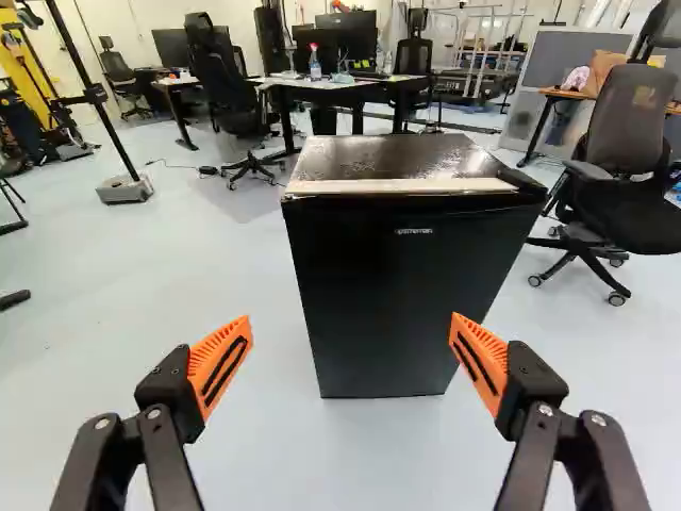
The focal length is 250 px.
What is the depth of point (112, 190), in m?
2.182
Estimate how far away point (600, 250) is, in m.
1.402
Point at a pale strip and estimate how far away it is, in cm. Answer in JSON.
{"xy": [399, 186], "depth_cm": 47.5}
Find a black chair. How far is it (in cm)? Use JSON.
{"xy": [218, 75], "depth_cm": 171.7}
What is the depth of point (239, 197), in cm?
230.8
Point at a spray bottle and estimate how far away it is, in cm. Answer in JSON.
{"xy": [316, 63], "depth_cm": 205.6}
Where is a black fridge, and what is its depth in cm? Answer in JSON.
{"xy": [410, 299], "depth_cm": 59.9}
